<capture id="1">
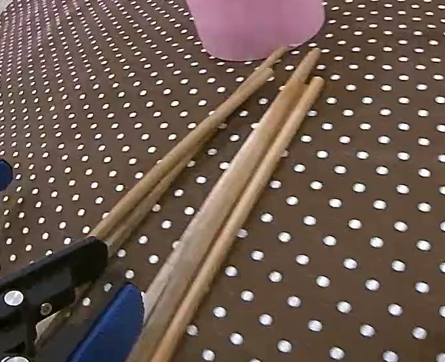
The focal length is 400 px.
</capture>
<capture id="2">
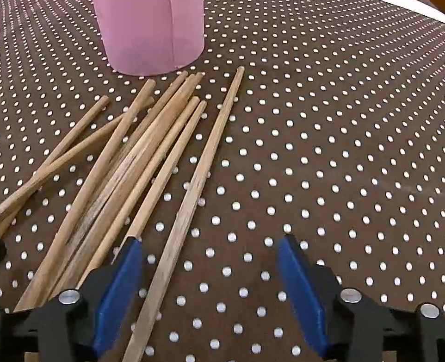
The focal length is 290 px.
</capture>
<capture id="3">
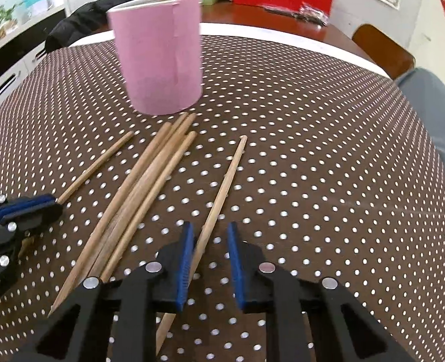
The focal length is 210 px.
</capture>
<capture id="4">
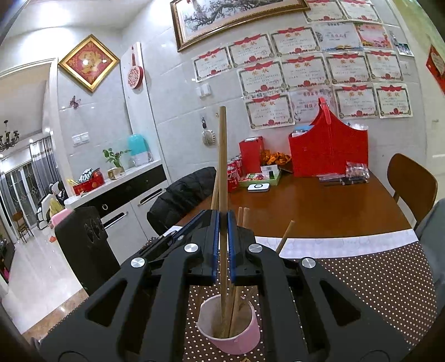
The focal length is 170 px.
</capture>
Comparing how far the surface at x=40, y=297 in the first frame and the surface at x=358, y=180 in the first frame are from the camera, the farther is the surface at x=358, y=180 in the first frame.
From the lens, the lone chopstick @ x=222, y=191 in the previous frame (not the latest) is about 14.3 centimetres away.
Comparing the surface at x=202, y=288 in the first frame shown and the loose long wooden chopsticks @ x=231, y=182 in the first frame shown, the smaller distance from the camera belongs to the surface at x=202, y=288 in the first frame shown.
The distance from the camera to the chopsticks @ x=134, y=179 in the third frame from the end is 14.3 centimetres.
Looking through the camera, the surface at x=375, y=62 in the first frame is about 19.1 centimetres away.
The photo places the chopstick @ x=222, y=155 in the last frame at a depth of 15.6 centimetres.
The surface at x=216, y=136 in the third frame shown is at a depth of 17.3 centimetres.
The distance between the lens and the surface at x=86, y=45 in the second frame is 21.6 centimetres.
